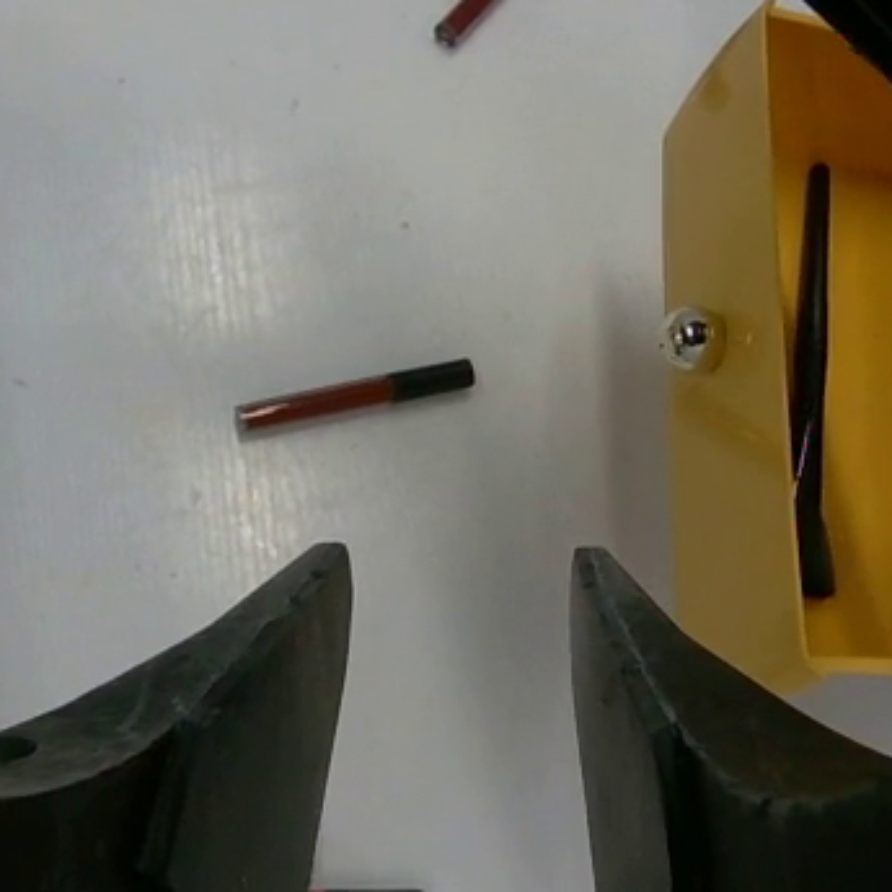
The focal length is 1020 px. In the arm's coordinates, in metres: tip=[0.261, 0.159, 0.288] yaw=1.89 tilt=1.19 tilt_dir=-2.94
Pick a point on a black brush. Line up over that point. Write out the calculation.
Black brush: at (810, 381)
Where the gripper would land: (294, 684)
Error right in the picture ~ 0.172 m
Error up in the picture ~ 0.106 m
Picture right, in the arm's axes = (cos(yaw), sin(yaw)) = (cos(1.89), sin(1.89)) = (-0.314, 0.949)
Picture up, in the arm's axes = (-sin(yaw), cos(yaw)) = (-0.949, -0.314)
Move = error right * picture right + error up * picture up = 0.172 * (-0.314, 0.949) + 0.106 * (-0.949, -0.314) = (-0.155, 0.130) m
New position = tip + move = (0.261, 0.159) + (-0.155, 0.130) = (0.106, 0.289) m
Distance to move = sqrt((-0.155)**2 + 0.130**2) = 0.202 m
Lined up before the move (within 0.02 m)? 0.202 >= 0.02, so no
